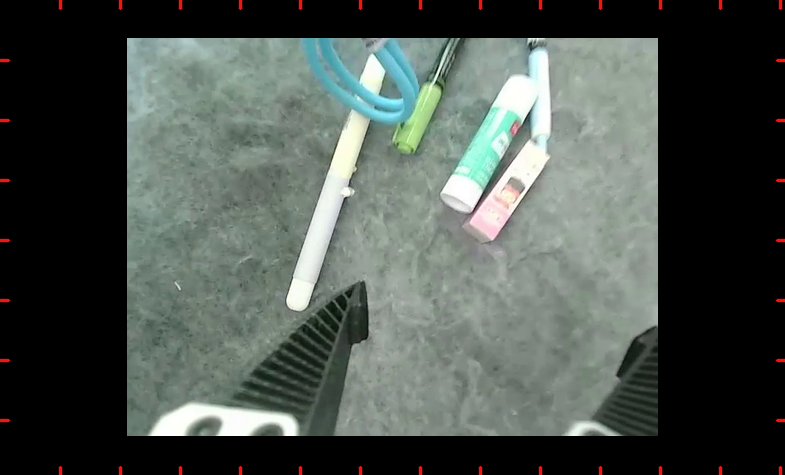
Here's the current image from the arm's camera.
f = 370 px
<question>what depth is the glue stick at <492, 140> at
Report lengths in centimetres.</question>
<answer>Roughly 20.0 centimetres from the viewpoint.</answer>
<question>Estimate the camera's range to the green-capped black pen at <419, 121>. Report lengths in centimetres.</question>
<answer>About 20.3 centimetres.</answer>
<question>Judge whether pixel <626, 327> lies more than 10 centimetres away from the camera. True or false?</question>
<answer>true</answer>
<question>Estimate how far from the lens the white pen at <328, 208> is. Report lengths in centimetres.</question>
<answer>It's 19.3 centimetres away.</answer>
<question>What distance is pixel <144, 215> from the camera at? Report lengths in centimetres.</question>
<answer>Somewhere near 18.6 centimetres.</answer>
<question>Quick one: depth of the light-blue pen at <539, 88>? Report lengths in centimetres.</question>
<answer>The depth is 21.7 centimetres.</answer>
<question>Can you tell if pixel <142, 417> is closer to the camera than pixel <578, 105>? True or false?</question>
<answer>true</answer>
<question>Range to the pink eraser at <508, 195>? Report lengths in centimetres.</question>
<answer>19.9 centimetres from the camera.</answer>
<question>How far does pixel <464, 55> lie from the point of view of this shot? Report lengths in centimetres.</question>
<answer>Roughly 22.1 centimetres.</answer>
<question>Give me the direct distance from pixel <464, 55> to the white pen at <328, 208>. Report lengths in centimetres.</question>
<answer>Straight line: 12.2 centimetres.</answer>
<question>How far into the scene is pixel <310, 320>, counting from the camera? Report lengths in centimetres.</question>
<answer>About 11.1 centimetres from the camera.</answer>
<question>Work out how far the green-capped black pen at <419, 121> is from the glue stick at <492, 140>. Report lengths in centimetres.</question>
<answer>Roughly 4.1 centimetres.</answer>
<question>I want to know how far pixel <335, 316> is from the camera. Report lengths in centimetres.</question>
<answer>11.6 centimetres from the camera.</answer>
